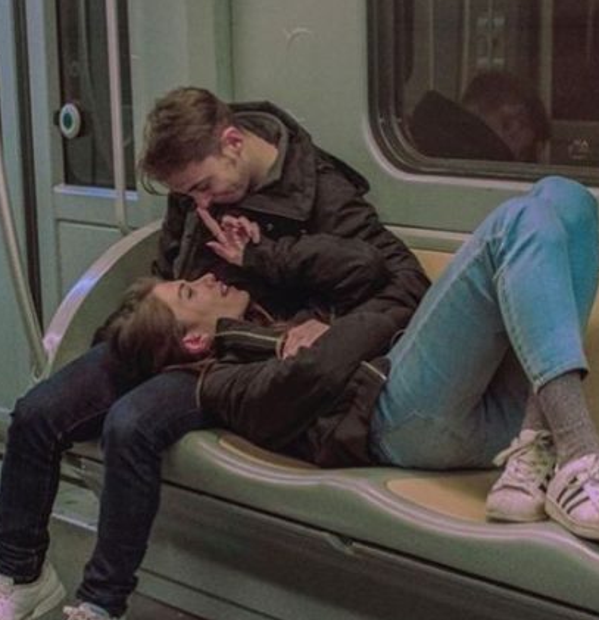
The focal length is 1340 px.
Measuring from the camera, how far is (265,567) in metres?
2.87

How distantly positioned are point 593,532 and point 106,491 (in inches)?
40.5

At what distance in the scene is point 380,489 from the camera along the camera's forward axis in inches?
93.8

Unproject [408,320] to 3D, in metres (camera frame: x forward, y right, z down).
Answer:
(2.69, 0.22, 0.02)

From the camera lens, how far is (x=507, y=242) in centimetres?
231

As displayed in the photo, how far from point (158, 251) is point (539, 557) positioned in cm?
140

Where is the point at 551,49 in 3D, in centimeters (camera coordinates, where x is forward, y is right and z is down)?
(275, 52, -54)

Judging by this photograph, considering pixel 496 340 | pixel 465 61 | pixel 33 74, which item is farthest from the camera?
pixel 33 74

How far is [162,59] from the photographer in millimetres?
3313

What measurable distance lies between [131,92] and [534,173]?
3.97ft

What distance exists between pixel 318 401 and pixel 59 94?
1.60 m

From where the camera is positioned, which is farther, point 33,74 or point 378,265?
point 33,74

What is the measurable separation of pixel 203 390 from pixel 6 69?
61.9 inches

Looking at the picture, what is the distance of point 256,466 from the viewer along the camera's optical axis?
8.43ft

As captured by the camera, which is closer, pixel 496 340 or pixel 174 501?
pixel 496 340

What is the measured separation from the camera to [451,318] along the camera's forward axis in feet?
7.88

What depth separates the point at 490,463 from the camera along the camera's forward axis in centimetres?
255

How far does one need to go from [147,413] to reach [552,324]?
0.87m

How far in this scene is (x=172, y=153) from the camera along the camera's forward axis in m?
2.77

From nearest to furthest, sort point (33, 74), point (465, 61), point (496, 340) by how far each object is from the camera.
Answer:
1. point (496, 340)
2. point (465, 61)
3. point (33, 74)

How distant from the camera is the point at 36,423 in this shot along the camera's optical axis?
2.86 metres

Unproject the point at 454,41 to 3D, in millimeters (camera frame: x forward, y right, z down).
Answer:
(2892, 335, -580)
